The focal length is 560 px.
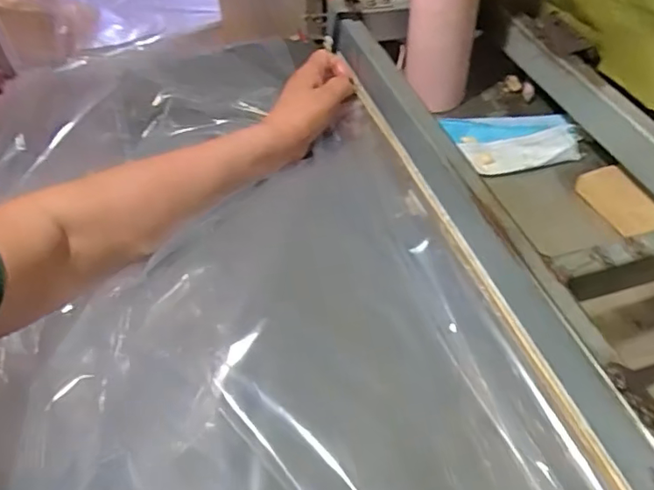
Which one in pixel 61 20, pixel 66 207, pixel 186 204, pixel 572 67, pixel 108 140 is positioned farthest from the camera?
pixel 61 20

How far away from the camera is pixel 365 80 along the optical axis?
0.552 metres

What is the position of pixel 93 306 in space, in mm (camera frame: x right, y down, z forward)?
(-176, 47, 423)

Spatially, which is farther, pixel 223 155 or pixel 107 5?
pixel 107 5

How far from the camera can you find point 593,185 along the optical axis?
525 millimetres

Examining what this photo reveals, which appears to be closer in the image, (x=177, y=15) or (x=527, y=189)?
(x=527, y=189)

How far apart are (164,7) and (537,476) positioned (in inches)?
95.86

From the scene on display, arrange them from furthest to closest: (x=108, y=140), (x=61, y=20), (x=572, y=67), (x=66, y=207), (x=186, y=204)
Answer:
(x=61, y=20) → (x=108, y=140) → (x=572, y=67) → (x=186, y=204) → (x=66, y=207)

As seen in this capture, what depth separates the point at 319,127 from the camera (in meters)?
0.542

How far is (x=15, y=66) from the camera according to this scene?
2022mm

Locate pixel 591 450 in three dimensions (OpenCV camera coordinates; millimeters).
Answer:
(158, 122, 335)

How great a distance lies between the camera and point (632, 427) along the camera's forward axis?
0.970 ft

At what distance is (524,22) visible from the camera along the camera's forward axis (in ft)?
1.971

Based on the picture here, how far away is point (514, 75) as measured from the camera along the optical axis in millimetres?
656

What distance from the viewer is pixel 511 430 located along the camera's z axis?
1.166 feet

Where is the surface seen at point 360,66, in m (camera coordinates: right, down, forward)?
(0.032, -0.173, 0.543)

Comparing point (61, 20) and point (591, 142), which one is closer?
point (591, 142)

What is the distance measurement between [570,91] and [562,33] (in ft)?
0.247

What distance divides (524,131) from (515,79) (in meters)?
0.095

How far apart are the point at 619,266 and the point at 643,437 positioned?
0.404ft

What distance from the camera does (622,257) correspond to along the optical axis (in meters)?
0.375

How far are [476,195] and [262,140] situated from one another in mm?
211

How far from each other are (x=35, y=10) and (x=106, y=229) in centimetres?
241.7
